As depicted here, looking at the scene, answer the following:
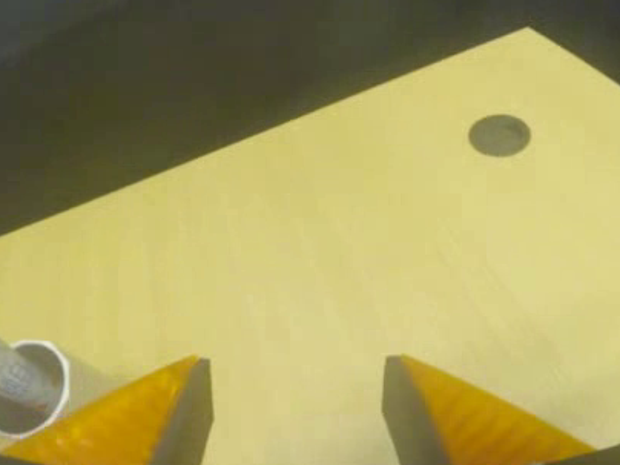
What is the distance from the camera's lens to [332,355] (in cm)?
30.7

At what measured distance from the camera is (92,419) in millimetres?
110

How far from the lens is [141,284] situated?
401 millimetres

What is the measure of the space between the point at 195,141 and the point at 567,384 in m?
0.469

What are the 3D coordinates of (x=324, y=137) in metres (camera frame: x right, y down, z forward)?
(0.015, -0.106, 0.474)

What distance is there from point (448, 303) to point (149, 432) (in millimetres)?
240

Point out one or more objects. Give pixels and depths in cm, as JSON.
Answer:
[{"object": "cup", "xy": [26, 387], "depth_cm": 24.1}]

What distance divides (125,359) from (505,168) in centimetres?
34.5

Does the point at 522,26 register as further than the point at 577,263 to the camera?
Yes

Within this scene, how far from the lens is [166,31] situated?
1.462 feet

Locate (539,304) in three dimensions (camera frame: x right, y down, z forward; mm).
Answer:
(146, 58, 288)

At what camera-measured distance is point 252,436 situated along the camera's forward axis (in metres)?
0.278

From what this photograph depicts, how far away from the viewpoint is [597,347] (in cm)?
25.5

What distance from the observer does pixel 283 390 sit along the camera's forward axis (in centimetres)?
29.7

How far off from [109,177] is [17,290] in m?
0.197

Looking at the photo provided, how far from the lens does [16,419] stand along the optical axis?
249mm

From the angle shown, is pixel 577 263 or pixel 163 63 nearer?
pixel 577 263

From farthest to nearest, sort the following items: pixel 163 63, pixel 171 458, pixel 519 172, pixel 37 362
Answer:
pixel 163 63 > pixel 519 172 > pixel 37 362 > pixel 171 458
